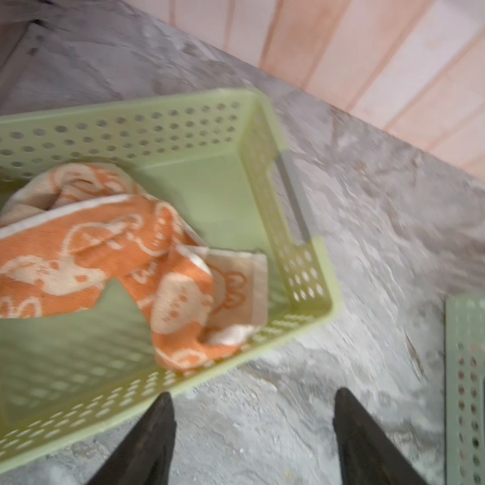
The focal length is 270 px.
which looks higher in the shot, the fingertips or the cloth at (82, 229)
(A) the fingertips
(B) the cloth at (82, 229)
(B)
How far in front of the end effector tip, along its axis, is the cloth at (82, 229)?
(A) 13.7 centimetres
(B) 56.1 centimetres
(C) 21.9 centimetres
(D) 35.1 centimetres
(A)
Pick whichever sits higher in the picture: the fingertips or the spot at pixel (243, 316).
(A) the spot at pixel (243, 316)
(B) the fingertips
(A)
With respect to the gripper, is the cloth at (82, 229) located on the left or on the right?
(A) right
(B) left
(B)
